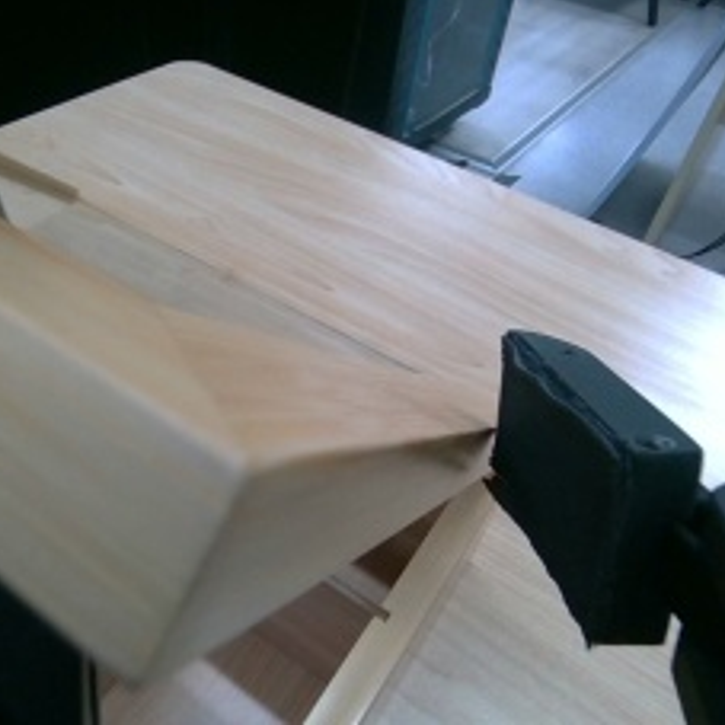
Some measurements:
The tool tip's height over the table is 18.0 cm.
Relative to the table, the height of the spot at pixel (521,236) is 0.0 cm.
